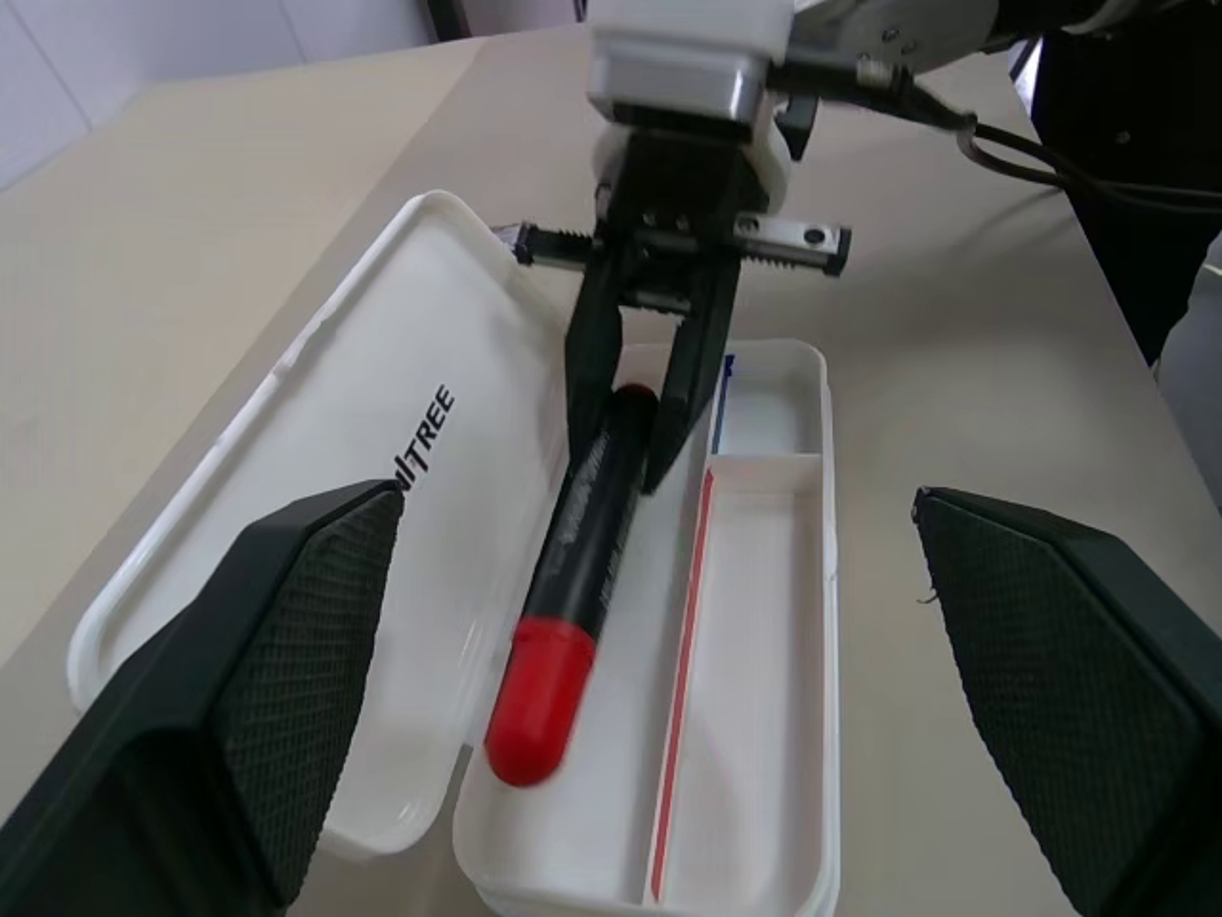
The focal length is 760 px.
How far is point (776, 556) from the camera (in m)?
0.230
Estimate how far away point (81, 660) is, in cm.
13.6
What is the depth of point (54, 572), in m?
0.303
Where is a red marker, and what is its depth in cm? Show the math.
Location: (558, 631)
Edges: (535, 574), (610, 595)
Apparent size = √((610 − 535)² + (595 − 574)²) = 78 px
Physical size ≈ 1.9 cm
Depth = focal length × physical size ÷ apparent size = 760 × 1.9 ÷ 78 = 18.5 cm
